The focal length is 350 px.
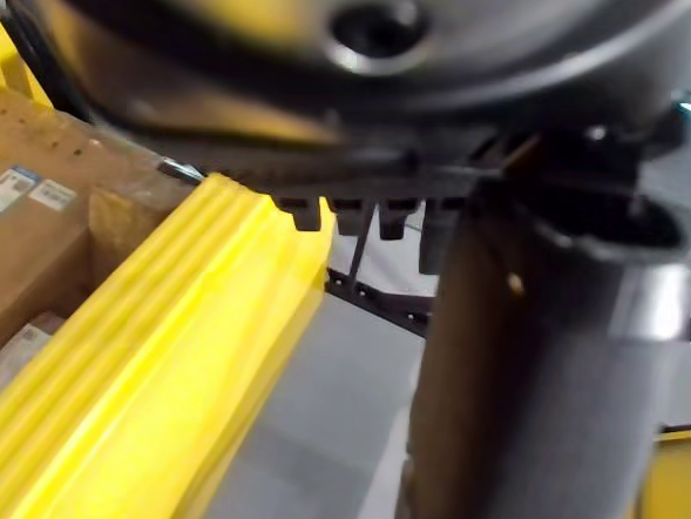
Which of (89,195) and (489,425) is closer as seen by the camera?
(489,425)

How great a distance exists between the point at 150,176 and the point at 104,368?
331 millimetres

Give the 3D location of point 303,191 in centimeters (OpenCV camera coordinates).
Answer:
(-0.8, -1.4, 7.3)

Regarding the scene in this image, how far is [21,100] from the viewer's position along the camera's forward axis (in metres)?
0.531

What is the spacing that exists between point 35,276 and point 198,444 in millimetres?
251

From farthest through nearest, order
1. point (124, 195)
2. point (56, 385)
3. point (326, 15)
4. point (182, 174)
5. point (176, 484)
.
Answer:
point (182, 174) > point (124, 195) > point (176, 484) > point (56, 385) > point (326, 15)

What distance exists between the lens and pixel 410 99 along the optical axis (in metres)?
0.043

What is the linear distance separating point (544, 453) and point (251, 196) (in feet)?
0.813

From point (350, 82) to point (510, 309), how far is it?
0.033 m

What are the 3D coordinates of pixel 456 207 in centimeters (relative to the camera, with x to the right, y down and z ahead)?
(2.7, -1.2, 8.1)

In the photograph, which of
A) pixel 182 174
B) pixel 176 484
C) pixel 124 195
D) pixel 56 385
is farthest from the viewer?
pixel 182 174

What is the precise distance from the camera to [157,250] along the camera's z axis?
21.8cm

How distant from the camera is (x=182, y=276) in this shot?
218 millimetres

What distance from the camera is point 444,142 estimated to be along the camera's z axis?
47 mm

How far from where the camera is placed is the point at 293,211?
0.341ft

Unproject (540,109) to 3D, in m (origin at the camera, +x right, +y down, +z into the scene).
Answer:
(0.024, -0.019, 0.043)

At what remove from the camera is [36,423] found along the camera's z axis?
0.566ft

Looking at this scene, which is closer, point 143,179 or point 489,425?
point 489,425

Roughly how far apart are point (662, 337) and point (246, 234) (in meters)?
0.260

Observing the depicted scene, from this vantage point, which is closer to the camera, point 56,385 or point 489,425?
point 489,425

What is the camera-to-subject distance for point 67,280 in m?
0.425

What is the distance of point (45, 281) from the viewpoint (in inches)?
15.83
